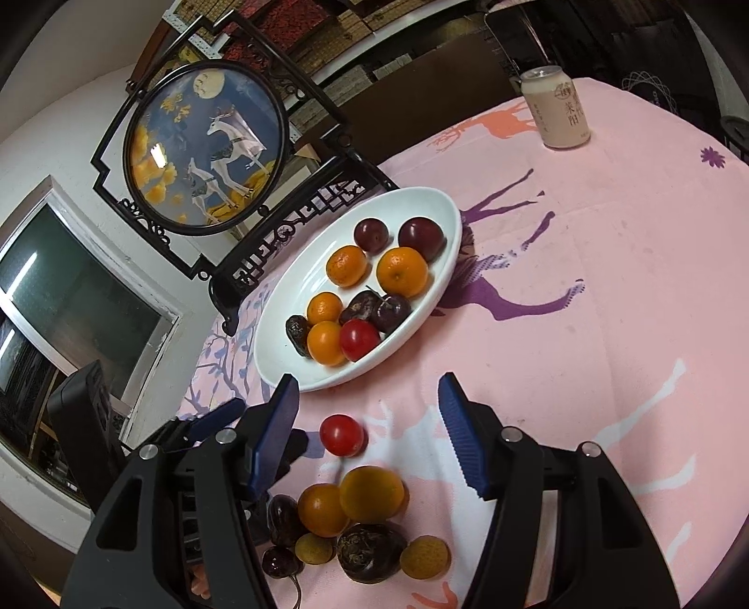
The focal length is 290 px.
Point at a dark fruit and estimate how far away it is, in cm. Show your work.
Pixel: (420, 233)
Endpoints: (402, 225), (441, 248)
Apparent size = sqrt((441 - 402)^2 + (248 - 225)^2) = 45 px
True size ≈ 3.9 cm
Distance = focal length * true size / apparent size = 290 * 3.9 / 45 = 25.1 cm
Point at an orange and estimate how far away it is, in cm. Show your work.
Pixel: (401, 267)
Endpoints: (377, 265), (427, 277)
Apparent size = sqrt((427 - 377)^2 + (277 - 265)^2) = 51 px
True size ≈ 4.0 cm
Distance = focal length * true size / apparent size = 290 * 4.0 / 51 = 22.7 cm
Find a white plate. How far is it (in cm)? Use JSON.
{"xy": [305, 278], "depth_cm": 37.4}
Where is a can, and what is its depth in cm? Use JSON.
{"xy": [550, 93], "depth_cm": 18.7}
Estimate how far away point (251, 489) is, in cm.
6.2
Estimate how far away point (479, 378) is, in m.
0.164
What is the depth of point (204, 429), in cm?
18.7
